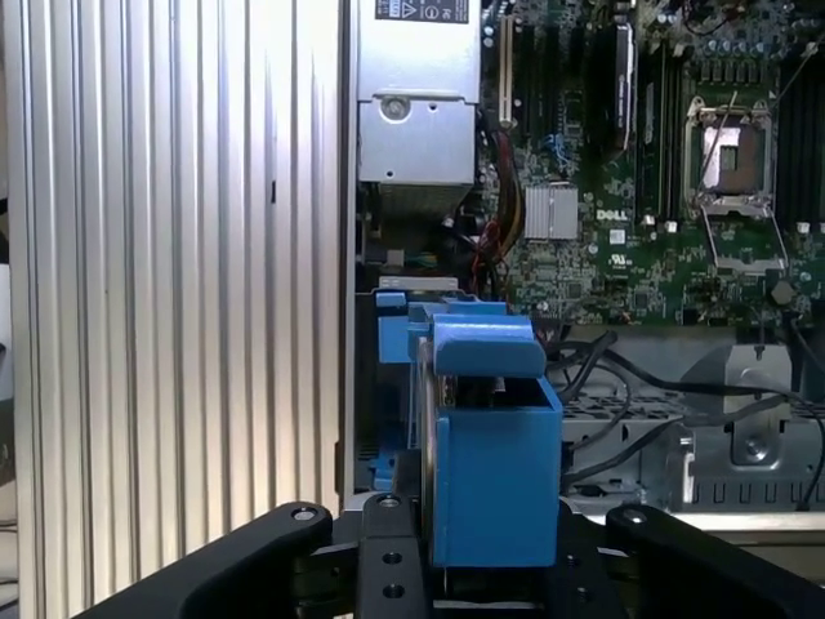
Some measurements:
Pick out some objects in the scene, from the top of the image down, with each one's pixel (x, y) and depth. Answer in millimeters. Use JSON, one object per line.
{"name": "CPU socket", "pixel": [727, 148], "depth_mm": 430}
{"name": "green motherboard", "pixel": [708, 213], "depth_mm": 425}
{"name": "black cable", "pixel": [600, 346], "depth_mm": 440}
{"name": "black cable", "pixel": [682, 387], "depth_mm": 386}
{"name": "black cable", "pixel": [650, 436], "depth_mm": 333}

